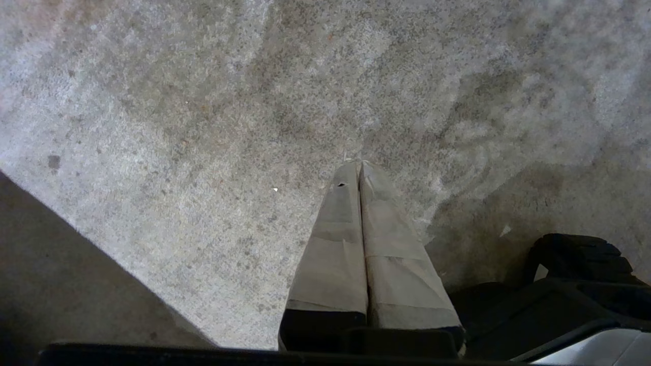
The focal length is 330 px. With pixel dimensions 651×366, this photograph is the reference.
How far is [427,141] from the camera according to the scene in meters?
0.473

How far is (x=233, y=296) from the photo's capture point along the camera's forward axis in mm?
548

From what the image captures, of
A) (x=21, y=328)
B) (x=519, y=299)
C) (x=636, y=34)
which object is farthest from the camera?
(x=21, y=328)

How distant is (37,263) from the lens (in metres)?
0.541

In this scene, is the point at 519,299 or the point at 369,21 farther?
the point at 369,21

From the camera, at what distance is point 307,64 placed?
449 millimetres

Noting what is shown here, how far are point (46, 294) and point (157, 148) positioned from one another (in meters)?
0.337

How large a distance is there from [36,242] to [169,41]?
39.5cm

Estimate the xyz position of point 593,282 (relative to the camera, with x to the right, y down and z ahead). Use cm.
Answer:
(28.7, 10.1, 34.8)

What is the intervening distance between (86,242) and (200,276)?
190 mm

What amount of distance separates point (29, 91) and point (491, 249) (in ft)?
2.382

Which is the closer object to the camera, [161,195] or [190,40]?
[190,40]

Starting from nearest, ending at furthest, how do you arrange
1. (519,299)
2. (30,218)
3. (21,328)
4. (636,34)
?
1. (519,299)
2. (636,34)
3. (30,218)
4. (21,328)

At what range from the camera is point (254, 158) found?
0.485 meters

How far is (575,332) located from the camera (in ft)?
0.914

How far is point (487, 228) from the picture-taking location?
1.659 ft

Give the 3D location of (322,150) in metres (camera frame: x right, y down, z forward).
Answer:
(-0.004, -0.055, 0.480)

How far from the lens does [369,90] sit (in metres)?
0.456

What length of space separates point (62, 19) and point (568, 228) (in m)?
0.789

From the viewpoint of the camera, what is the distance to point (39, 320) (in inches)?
22.39

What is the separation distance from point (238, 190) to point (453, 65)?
1.165ft

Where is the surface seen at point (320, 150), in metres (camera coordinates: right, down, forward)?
(-0.007, -0.054, 0.480)
